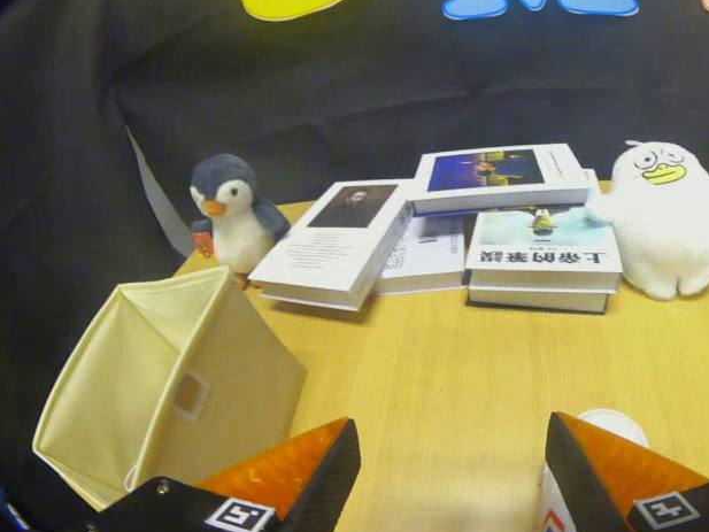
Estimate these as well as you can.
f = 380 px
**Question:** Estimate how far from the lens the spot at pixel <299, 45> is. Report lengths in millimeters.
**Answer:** It's about 655 millimeters away.

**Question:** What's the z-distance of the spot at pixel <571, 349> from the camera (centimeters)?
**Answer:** Depth: 32.7 centimeters.

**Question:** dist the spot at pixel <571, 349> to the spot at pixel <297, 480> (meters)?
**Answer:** It's about 0.331 meters.

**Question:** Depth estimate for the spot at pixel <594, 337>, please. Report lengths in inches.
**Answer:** The spot at pixel <594, 337> sits about 12.9 inches away.

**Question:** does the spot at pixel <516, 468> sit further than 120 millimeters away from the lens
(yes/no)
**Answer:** yes

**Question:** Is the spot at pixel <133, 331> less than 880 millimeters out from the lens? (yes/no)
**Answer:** yes

